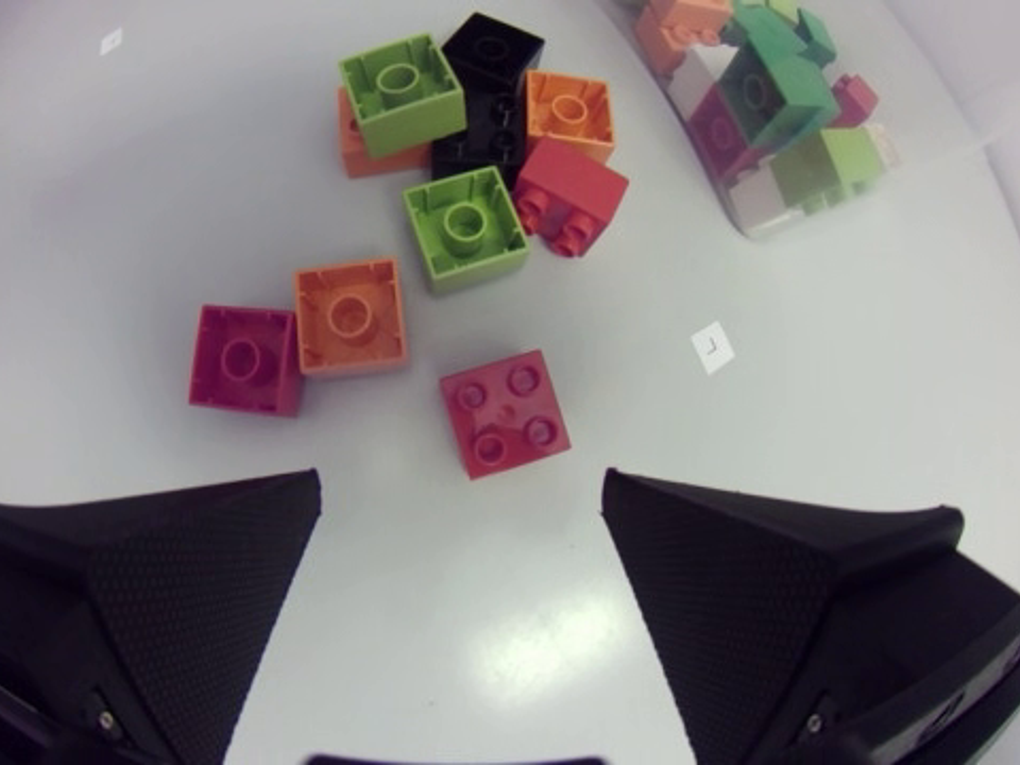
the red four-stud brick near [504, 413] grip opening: 32 mm.
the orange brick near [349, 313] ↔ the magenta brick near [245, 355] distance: 36 mm.
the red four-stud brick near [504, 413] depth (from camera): 140 mm.
